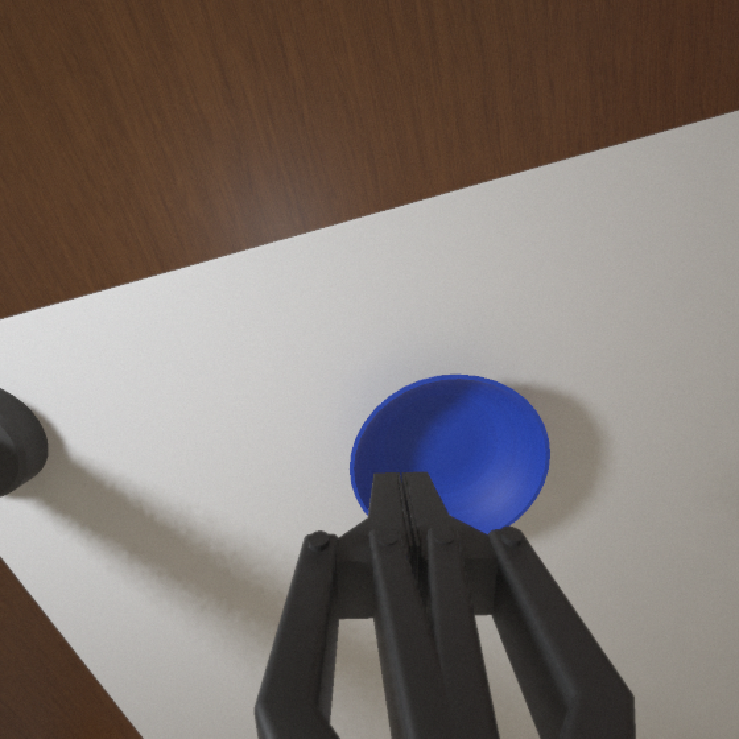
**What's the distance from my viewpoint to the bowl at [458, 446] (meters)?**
Its depth is about 0.257 m.

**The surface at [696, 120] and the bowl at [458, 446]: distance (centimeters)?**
Close to 132.9 cm.

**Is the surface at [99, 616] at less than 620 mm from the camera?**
yes

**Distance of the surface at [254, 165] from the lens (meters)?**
0.960 m from the camera.

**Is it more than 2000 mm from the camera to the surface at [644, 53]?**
no

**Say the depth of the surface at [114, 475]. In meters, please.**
I'd say 0.265 m.

